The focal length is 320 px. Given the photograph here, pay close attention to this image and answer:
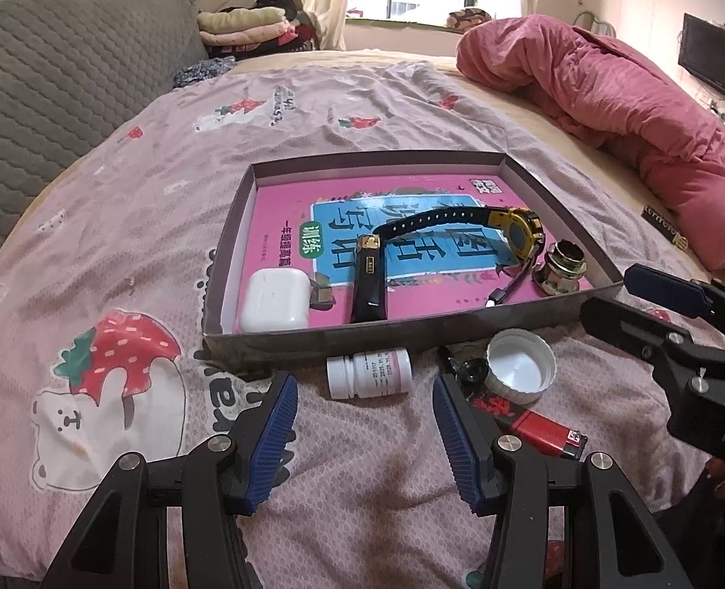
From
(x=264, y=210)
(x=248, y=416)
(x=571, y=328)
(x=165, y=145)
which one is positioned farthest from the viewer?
(x=165, y=145)

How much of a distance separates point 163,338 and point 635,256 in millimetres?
471

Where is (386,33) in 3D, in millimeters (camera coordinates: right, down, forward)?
(196, -2272, 2117)

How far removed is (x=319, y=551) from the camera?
11.7 centimetres

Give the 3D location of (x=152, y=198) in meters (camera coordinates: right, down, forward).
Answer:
(-0.253, -0.116, 0.316)

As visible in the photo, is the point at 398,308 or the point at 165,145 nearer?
the point at 398,308

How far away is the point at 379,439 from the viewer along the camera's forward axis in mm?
160

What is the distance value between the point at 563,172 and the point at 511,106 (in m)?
0.48

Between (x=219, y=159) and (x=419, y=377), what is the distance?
15.20 inches

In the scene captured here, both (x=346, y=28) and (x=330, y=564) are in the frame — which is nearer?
(x=330, y=564)

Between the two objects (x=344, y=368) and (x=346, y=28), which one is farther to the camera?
(x=346, y=28)

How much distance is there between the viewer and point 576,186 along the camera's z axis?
0.35m

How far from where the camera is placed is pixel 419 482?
0.466 ft

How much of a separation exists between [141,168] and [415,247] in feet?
1.40

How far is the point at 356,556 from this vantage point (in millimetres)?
117

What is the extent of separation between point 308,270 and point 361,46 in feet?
9.40

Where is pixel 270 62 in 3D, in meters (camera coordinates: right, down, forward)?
(-0.414, -1.034, 1.123)

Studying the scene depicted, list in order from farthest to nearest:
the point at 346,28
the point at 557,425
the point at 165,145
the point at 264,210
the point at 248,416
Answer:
1. the point at 346,28
2. the point at 165,145
3. the point at 264,210
4. the point at 557,425
5. the point at 248,416

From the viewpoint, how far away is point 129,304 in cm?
21.5

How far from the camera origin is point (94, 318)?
199 millimetres

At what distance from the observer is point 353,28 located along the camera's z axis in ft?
6.76

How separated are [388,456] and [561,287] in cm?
17.5

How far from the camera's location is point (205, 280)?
23.9 centimetres
